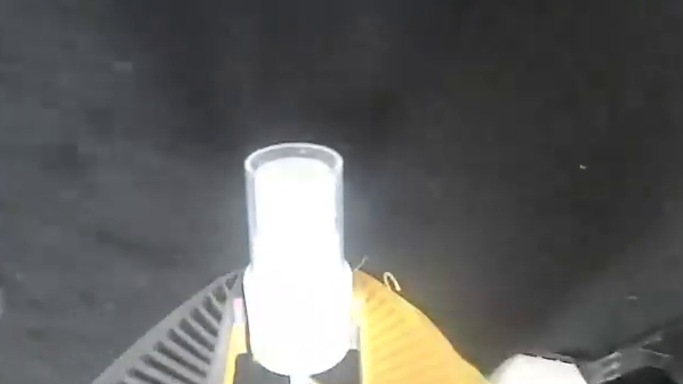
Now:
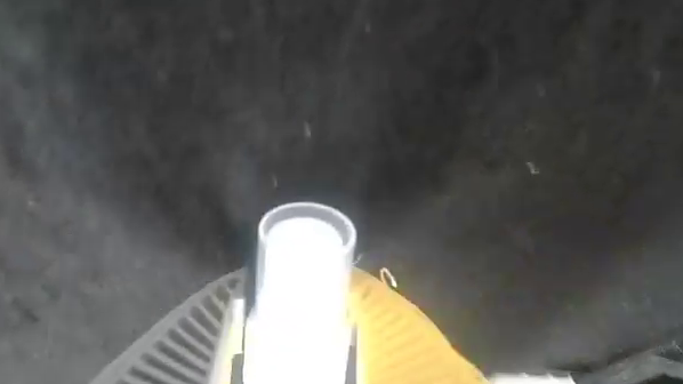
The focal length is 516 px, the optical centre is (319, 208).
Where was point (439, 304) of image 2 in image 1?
[495, 281]
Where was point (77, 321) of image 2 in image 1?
[219, 273]
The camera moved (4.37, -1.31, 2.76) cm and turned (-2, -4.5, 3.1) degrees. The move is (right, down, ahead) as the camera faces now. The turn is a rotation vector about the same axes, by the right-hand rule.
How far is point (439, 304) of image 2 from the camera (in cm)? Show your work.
Same point in image 1: (495, 281)
Lens distortion: small
With the camera's turn undone = (495, 281) rotated by (2, 4.5, -3.1) degrees = (544, 254)
Shift in x = 544 - 439 = 105 px
Pixels from centre = 544 - 319 = 225 px
Depth = (focal length × move right - pixels from centre × move ahead) / shift = (516 × 4.37 - 225 × 2.76) / 105 = (2254.92 - 621) / 105 = 1633.92 / 105 = 15.6 cm
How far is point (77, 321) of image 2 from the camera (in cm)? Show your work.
Same point in image 1: (219, 273)
Lens distortion: small
With the camera's turn undone = (219, 273) rotated by (2, 4.5, -3.1) degrees = (264, 258)
Shift in x = 264 - 77 = 187 px
Pixels from centre = 264 - 319 = -55 px
Depth = (focal length × move right - pixels from centre × move ahead) / shift = (516 × 4.37 - (-55) × 2.76) / 187 = (2254.92 - (-151.8)) / 187 = 2406.72 / 187 = 12.9 cm
